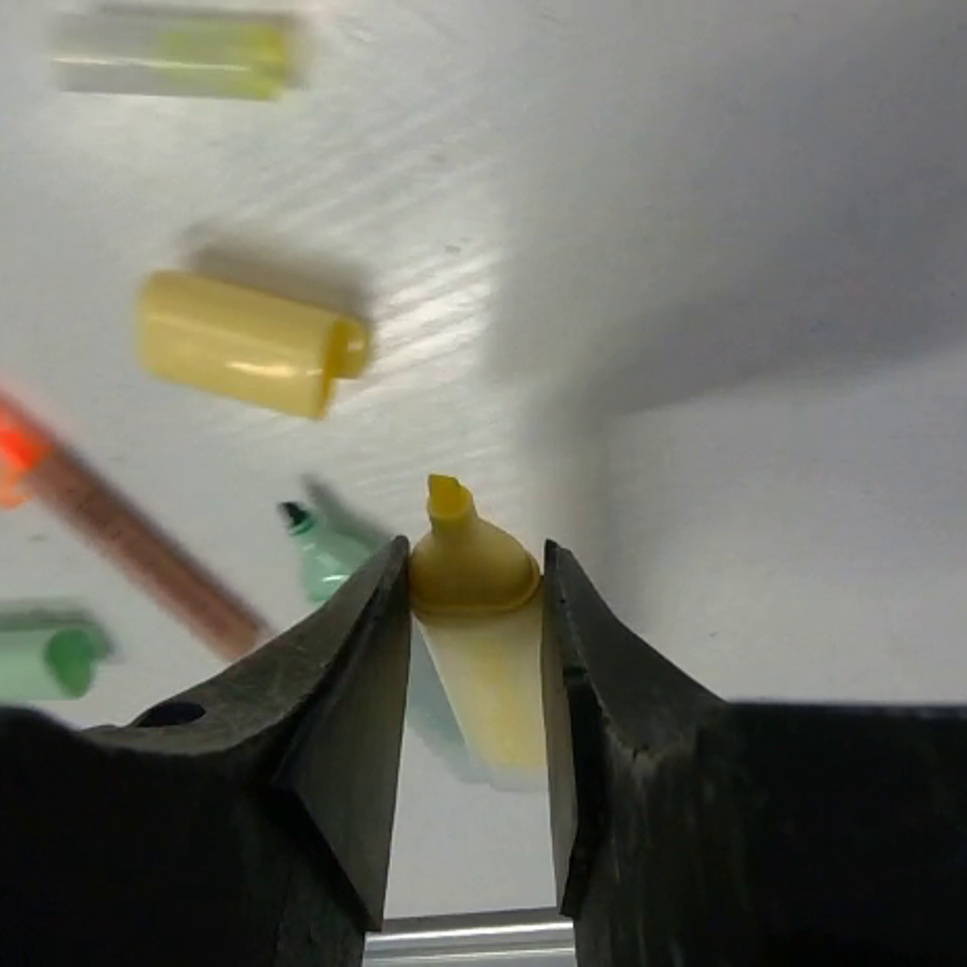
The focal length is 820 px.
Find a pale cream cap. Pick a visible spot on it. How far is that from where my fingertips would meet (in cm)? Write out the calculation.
Where the fingertips would meet: at (477, 564), depth ≈ 14.9 cm
Pale cream cap: at (232, 338), depth ≈ 15.8 cm
Ahead = object depth − fingertip depth = 15.8 − 14.9 = 0.9 cm
Right of the fingertips ≈ -4.8 cm
Down from the fingertips ≈ -4.2 cm
Straight-line distance = √(ahead² + right² + down²) = √(0.9² + (-4.8)² + (-4.2)²) = 6.4 cm
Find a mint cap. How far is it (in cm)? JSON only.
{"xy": [21, 657], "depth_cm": 23.7}
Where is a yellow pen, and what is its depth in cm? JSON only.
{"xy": [492, 692], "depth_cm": 15.7}
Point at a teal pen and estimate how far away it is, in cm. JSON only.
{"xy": [319, 549], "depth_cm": 19.8}
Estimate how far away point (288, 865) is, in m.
0.07
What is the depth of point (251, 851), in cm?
5.7
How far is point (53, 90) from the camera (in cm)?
15.3
